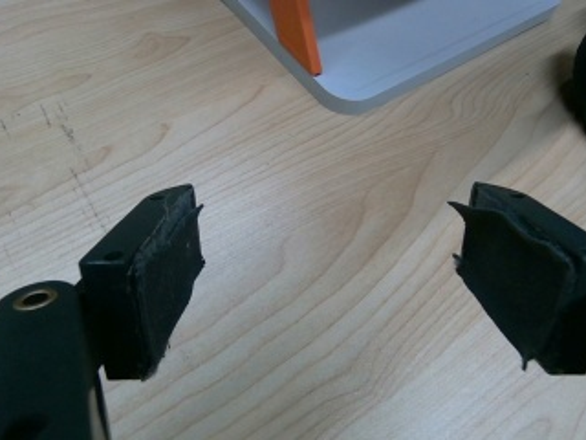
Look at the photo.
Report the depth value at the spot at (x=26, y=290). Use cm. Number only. 7.4
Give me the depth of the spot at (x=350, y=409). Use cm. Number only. 16.3
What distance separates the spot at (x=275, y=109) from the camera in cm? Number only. 24.1
